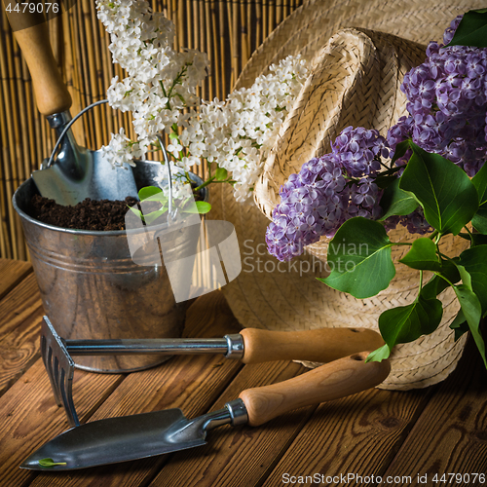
distance the wooden trowel handle at 315,387 and the gardening tool at 196,430
(A) 25mm
(B) 13mm
(C) 50mm
(D) 98mm

(D)

Measure how far the metal trowel blade at 120,440 and pixel 338,157 are from each other.
(A) 127mm
(B) 271mm
(C) 580mm
(D) 1239mm

(B)

depth of pixel 226,68
(A) 1667mm
(B) 846mm
(C) 429mm

(B)

Tell me the distance between pixel 430,133 and the metal bucket at 102,282.
(A) 310mm
(B) 143mm
(C) 672mm
(D) 66mm

(A)

